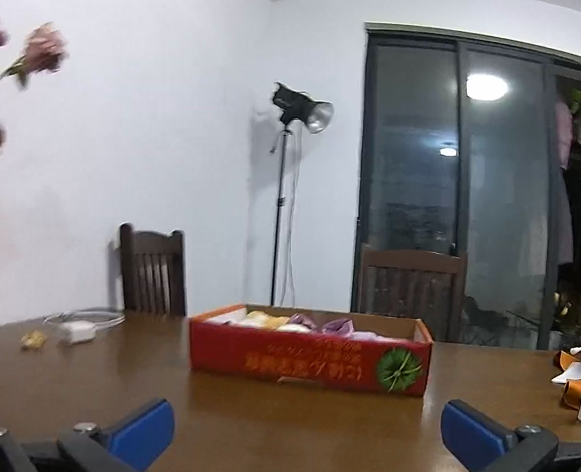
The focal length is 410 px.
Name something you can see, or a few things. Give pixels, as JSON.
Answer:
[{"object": "dark glass", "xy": [485, 90]}]

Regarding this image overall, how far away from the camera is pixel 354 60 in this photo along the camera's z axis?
2.280 meters

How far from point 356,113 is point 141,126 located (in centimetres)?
137.1

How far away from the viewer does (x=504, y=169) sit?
7.073ft

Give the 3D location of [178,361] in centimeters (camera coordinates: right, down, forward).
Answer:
(-17.0, 18.5, 58.3)

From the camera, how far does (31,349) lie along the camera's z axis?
1.871 feet

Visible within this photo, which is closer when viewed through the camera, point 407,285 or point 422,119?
point 407,285

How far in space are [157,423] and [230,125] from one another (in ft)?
6.481

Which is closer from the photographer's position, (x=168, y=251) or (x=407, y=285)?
(x=168, y=251)

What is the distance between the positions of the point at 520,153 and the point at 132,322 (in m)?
2.237

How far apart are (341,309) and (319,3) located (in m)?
1.916

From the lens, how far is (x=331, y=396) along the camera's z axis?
47.1cm

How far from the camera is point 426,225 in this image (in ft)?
7.406

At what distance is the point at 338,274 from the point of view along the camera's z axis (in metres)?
2.221

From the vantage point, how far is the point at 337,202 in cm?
224.5

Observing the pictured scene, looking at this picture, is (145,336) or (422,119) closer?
(145,336)

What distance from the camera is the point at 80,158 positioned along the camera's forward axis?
0.968 metres

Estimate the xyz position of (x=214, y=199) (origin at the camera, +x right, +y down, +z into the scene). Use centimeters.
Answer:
(-34.9, -17.4, 187.1)
